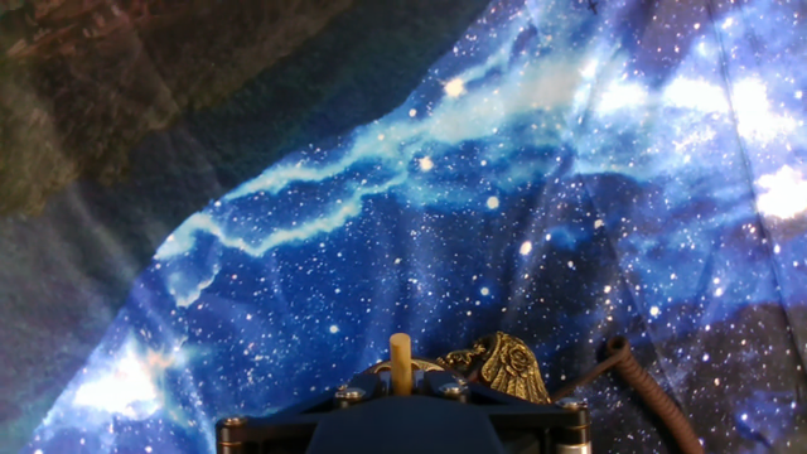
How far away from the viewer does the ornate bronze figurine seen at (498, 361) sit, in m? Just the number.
0.351
